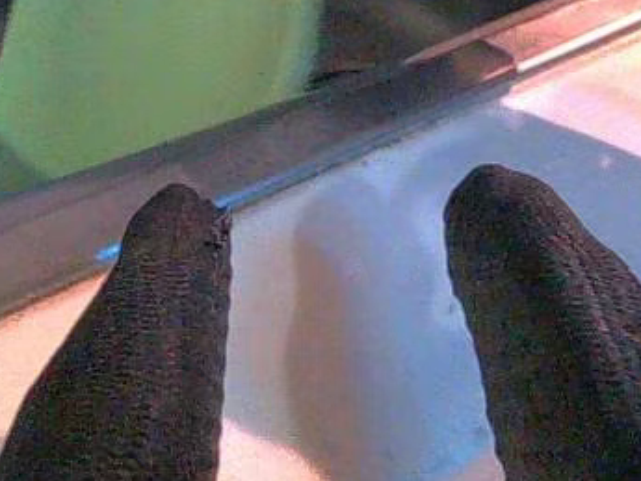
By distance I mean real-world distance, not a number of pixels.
Query: How far apart, point to point, are point (259, 149) and point (288, 329)? Round it.
Result: roughly 0.05 metres
Query: In this picture, how far from the camera is point (298, 195)? Round it.
Result: roughly 0.17 metres
Query: what is distance of point (372, 244) to the camera
Round it.
Result: roughly 0.16 metres
